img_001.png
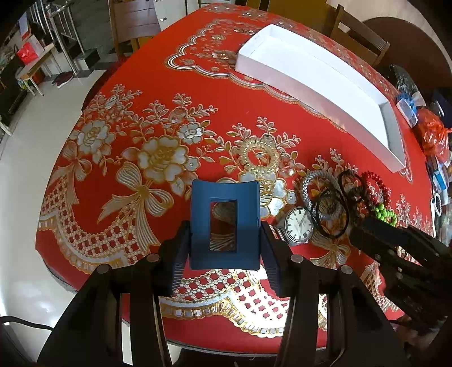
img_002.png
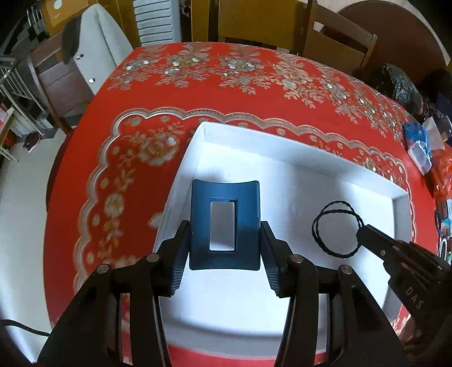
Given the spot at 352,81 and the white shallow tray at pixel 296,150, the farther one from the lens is the spot at 352,81.
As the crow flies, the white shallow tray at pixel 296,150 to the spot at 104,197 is 219 mm.
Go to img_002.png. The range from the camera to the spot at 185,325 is 124 mm.
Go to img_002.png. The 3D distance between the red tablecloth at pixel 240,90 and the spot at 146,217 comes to 217 mm.
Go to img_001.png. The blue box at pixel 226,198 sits 118 mm from the camera.
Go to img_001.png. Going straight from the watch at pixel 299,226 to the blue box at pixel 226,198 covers 81 mm.
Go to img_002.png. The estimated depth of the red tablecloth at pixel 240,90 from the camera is 235 mm.
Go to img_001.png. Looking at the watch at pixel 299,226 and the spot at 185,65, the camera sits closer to the watch at pixel 299,226.
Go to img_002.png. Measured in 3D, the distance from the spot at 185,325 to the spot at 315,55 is 889 mm.
